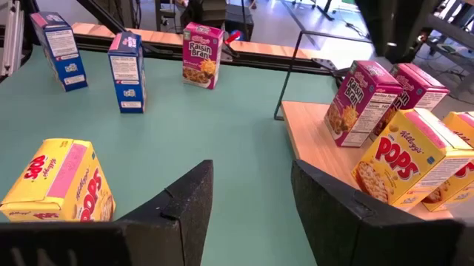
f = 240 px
Would a person carrying the blue box at (x=126, y=51) over to the pink Raisin Bran cereal box at (x=369, y=91) have to move it toward the right or the left side of the photo? Right
For the blue box at (x=126, y=51) to reach the yellow box at (x=60, y=191), which depth direction relative to the camera is needed: farther or closer? Closer
Seen in the photo, is the pink Raisin Bran cereal box at (x=369, y=91) positioned left or right of the yellow box at (x=60, y=191)? Right
Is the pink Raisin Bran cereal box at (x=369, y=91) too wide relative to a 4 cm gripper opening? True or false? True
